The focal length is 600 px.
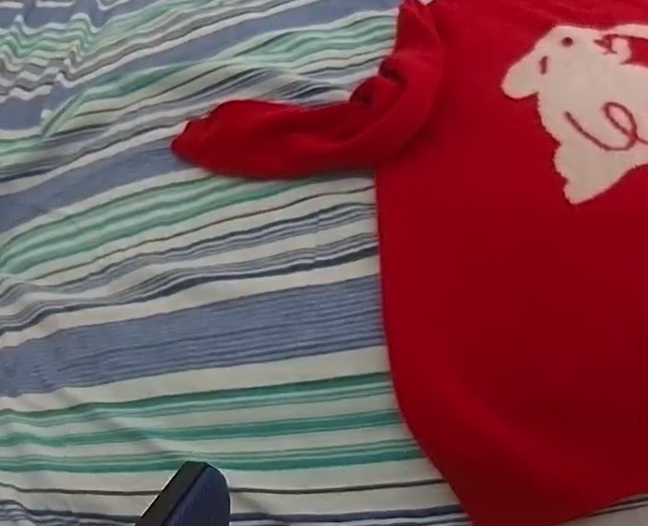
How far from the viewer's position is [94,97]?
0.61 m

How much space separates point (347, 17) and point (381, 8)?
0.115 feet

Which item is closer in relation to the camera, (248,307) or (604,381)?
(604,381)

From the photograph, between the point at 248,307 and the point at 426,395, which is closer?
the point at 426,395

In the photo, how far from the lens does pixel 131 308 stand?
41.4 cm

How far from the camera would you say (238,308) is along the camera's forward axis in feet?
1.23

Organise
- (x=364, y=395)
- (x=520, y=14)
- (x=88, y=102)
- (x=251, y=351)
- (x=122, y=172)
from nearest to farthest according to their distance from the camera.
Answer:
(x=364, y=395) < (x=251, y=351) < (x=520, y=14) < (x=122, y=172) < (x=88, y=102)

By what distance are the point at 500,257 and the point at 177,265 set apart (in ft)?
0.75

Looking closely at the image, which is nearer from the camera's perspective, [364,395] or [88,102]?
[364,395]

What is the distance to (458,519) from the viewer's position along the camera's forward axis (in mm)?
264

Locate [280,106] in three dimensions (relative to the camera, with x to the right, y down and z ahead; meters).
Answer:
(-0.036, -0.118, 0.444)

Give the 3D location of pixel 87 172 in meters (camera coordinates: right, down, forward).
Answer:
(-0.237, -0.089, 0.552)

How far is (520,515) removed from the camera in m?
0.25

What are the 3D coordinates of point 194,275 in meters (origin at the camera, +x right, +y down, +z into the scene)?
(-0.090, 0.007, 0.407)

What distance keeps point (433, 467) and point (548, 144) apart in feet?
0.71

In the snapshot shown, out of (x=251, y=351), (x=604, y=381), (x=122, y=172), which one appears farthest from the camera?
(x=122, y=172)

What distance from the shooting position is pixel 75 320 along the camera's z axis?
43.0cm

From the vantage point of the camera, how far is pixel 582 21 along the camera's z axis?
434 millimetres

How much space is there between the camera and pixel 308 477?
11.74 inches

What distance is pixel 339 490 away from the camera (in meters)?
0.29

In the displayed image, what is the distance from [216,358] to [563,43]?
1.144 ft

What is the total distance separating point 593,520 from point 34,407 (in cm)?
37.3

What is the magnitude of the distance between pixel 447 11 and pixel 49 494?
0.50 meters
